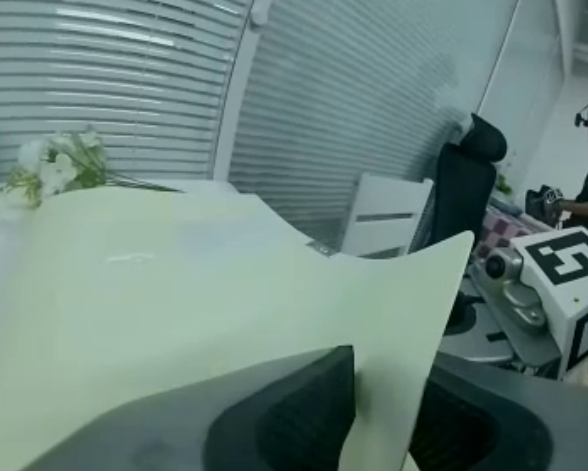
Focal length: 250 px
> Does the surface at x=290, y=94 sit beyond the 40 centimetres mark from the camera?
Yes.
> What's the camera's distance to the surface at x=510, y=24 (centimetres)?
72.1 centimetres.
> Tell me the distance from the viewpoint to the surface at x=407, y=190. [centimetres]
69.3 centimetres.
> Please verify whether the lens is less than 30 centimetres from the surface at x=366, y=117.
No.
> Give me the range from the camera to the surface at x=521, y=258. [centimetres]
13.2 centimetres.
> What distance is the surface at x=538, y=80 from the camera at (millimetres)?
1202 millimetres.
